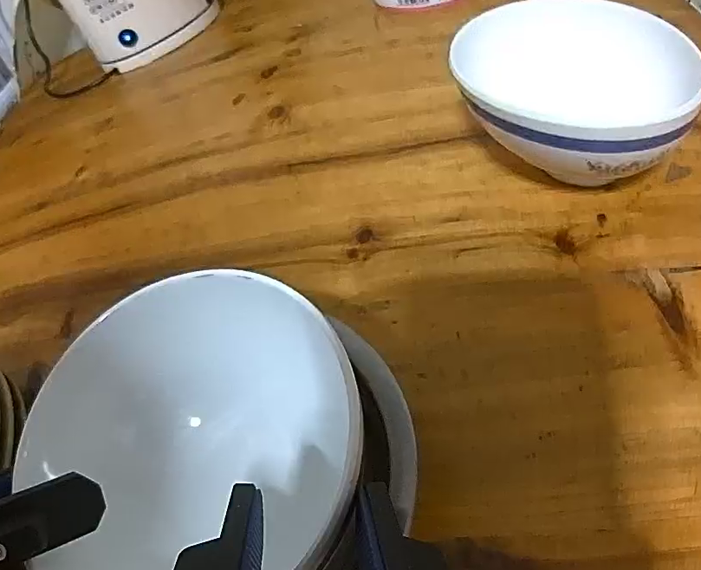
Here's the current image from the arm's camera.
Input: Tell me which of pixel (568, 383) and pixel (584, 552) sits nearer to the lens.
Output: pixel (584, 552)
Input: How far away from the viewer does pixel (693, 522) sit?
Output: 0.132 m
Input: At what distance from the camera does pixel (179, 67) appear?
Output: 0.445 m
Input: camera to pixel (392, 152) longer than camera to pixel (74, 401)?
Output: yes
